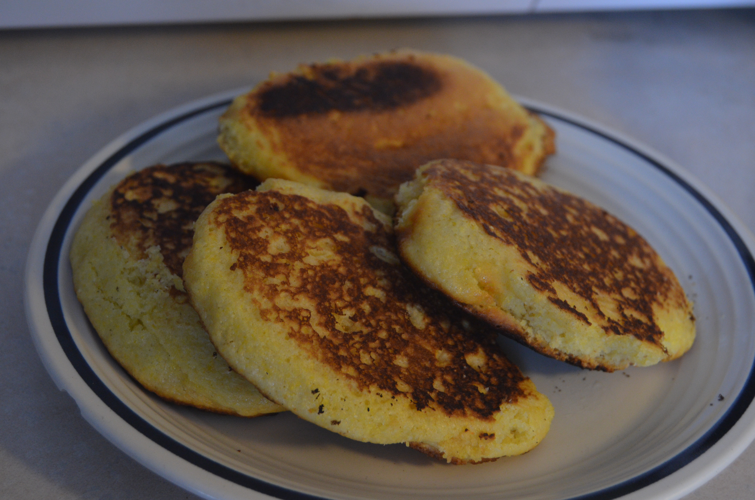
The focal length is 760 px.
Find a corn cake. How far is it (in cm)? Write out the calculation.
Position in the image: (352, 327)
Endpoints: (198, 221), (531, 448)
Size in the image = √((531 - 198)² + (448 - 221)²) = 403 px
Actual size ≈ 11.0 cm
Depth = focal length · actual size / size in the image = 760 · 11.0 / 403 = 20.7 cm
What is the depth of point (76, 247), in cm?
23.4
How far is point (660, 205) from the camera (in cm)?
29.7
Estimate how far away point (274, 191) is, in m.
0.227
